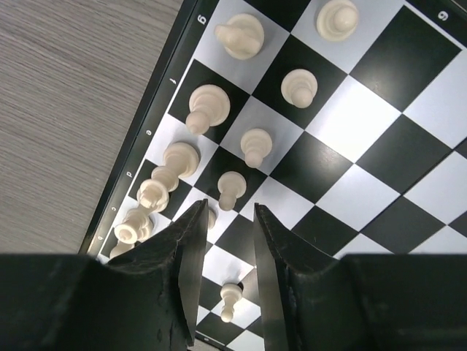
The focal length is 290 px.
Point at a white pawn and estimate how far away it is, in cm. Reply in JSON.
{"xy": [232, 183], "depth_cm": 15.3}
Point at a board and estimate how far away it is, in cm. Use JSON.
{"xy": [363, 172], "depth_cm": 14.7}
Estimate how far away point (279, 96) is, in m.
0.14
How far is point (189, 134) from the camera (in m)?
0.15
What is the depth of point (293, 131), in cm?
14.2
